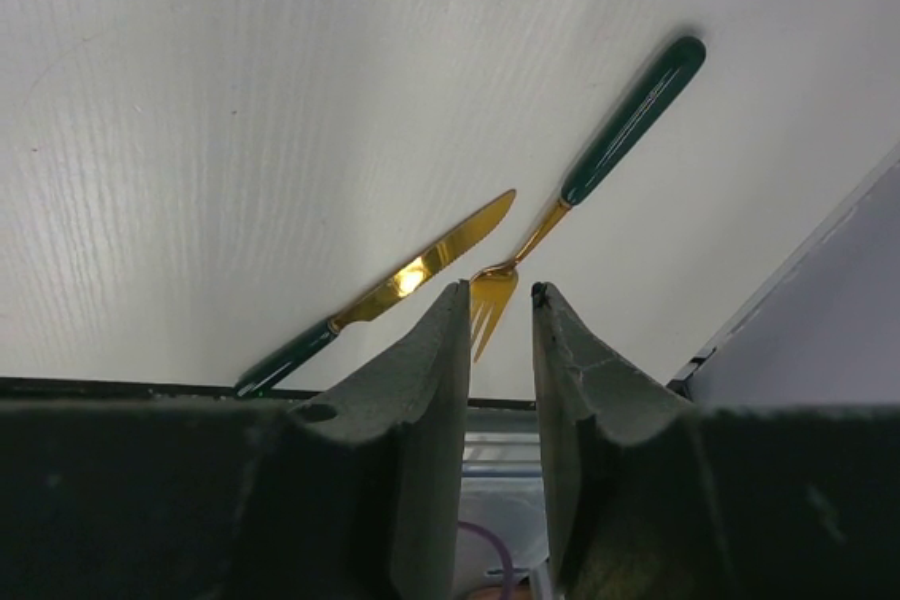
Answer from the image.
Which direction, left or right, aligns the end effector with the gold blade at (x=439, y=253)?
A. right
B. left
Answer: B
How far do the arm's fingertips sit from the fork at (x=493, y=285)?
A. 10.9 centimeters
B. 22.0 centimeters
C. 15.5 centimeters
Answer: C
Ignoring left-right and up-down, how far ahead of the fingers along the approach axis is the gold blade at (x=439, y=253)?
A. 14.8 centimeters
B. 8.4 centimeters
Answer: B
